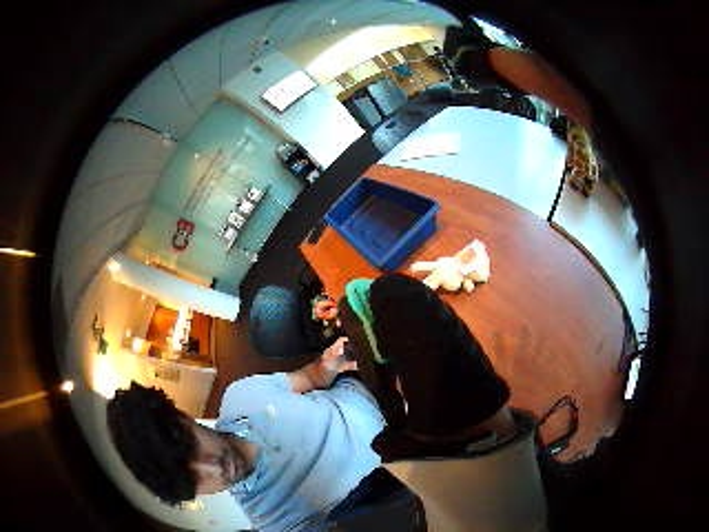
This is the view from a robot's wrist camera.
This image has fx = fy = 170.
Operator: Has the spot at <371, 209> got more than 100 centimeters of space between it and the camera? Yes or no?
Robot: No
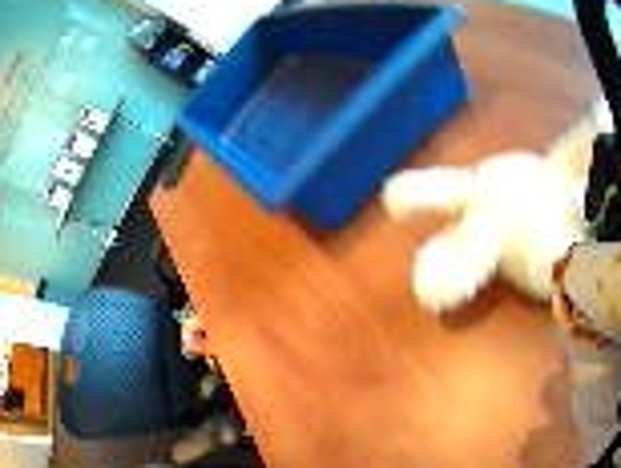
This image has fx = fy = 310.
Operator: Has the spot at <312, 417> got more than 50 centimeters of space between it and the camera? Yes or no?
Robot: No
